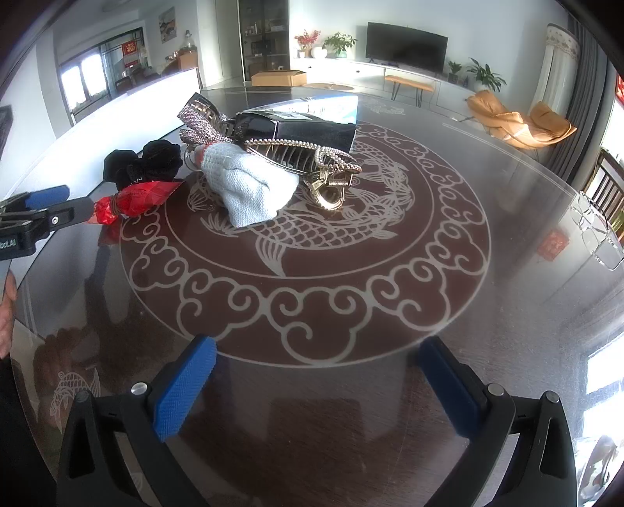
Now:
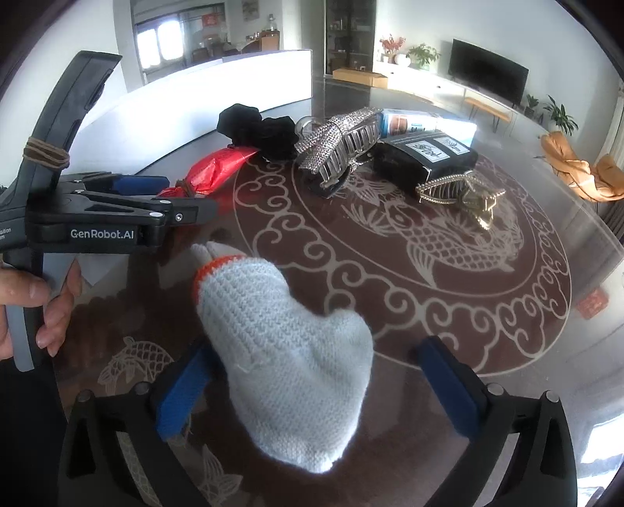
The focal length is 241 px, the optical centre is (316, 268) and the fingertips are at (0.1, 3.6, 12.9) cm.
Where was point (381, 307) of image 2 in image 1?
[225, 308]
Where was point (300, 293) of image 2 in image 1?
[157, 310]
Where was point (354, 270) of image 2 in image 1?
[203, 277]
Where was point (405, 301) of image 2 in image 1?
[248, 297]
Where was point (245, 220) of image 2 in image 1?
[126, 253]
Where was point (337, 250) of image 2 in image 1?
[190, 262]
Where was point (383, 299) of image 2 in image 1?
[227, 300]
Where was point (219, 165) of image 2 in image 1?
[104, 209]
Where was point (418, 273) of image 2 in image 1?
[266, 266]
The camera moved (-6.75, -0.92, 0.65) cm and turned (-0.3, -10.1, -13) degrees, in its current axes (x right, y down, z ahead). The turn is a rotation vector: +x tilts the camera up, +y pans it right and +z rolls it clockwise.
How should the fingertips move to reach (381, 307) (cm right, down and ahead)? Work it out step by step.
Match in image 1: (225, 308)
Lens distortion: too large to triangulate
Depth by eye ≈ 12.7 cm
Right of the camera ≈ 3.6 cm
Down from the camera ≈ 2.2 cm
Offset = (right, down, depth) - fingertips = (3.6, 2.2, 12.7) - (0.1, 3.6, 12.9) = (3.5, -1.4, -0.2) cm
Between the fingers? maybe
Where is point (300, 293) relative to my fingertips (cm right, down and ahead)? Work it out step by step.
Match in image 1: (157, 310)
Lens distortion: too large to triangulate
Depth by eye ≈ 13.3 cm
Right of the camera = (x - centre x) * depth / focal length = (300 - 316) * 13.3 / 241 = -0.9 cm
Down from the camera = (y - centre y) * depth / focal length = (293 - 268) * 13.3 / 241 = 1.4 cm
Offset = (right, down, depth) - fingertips = (-0.9, 1.4, 13.3) - (0.1, 3.6, 12.9) = (-1.0, -2.2, 0.4) cm
Between the fingers? no
